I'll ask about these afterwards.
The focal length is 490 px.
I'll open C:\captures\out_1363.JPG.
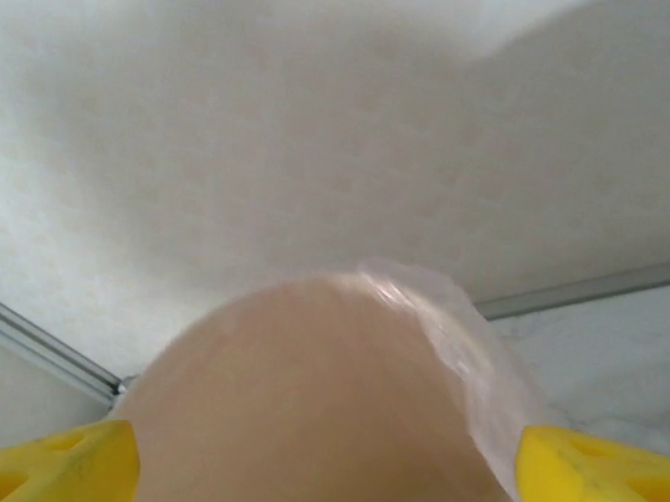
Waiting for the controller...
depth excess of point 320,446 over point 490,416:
8 in
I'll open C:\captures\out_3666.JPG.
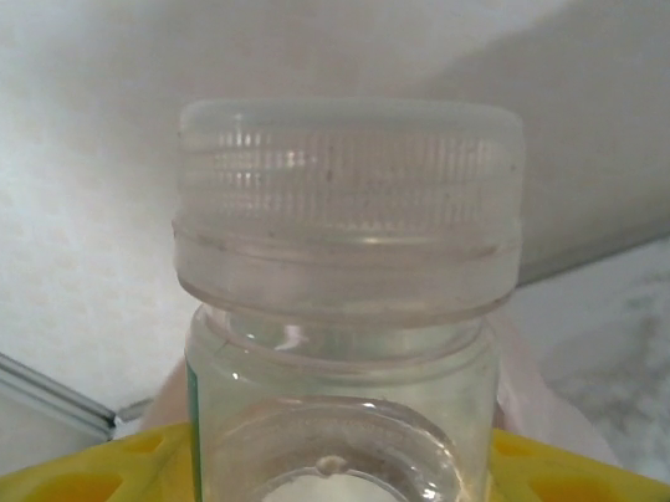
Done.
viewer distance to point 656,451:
17 in
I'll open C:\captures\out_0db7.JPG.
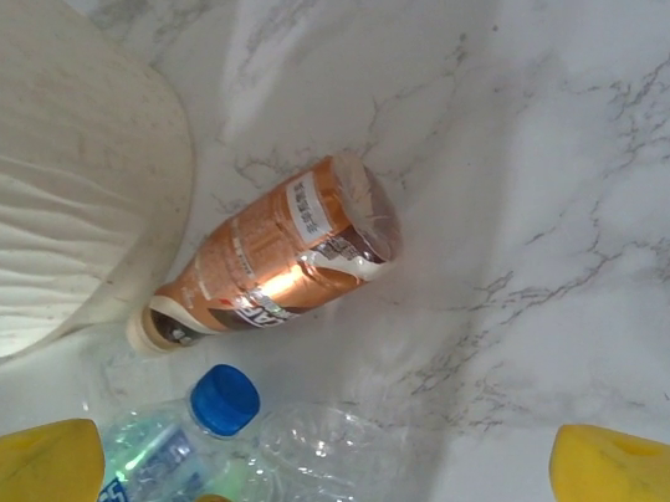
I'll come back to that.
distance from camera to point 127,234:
11 in
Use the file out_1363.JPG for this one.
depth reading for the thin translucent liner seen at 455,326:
9 in
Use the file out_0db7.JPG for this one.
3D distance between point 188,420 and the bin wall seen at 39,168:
6 in
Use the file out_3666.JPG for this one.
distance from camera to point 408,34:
16 in
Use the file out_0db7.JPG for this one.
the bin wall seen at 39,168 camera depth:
8 in
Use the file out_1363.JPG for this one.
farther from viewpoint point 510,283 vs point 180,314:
Point 180,314
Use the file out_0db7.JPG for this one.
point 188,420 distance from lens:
10 in
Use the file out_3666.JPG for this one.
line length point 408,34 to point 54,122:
13 in
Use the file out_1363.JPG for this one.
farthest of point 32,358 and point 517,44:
Point 32,358
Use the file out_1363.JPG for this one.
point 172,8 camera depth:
14 in
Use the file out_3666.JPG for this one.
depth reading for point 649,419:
18 in
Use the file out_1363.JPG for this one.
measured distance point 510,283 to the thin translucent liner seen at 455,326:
15 in
